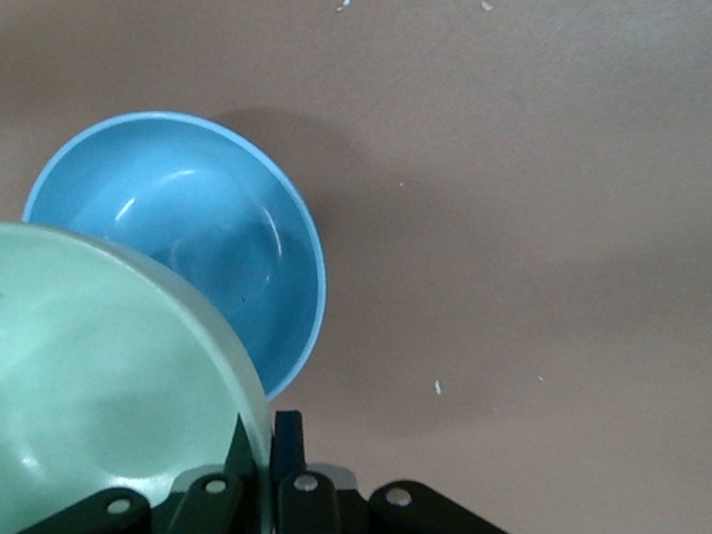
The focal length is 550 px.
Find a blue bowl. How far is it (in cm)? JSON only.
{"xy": [197, 231], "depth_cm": 26.8}
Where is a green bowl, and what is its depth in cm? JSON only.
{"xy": [20, 396], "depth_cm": 17.8}
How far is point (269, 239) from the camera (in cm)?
26.2
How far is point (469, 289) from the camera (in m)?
0.261
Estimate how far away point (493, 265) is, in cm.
25.6
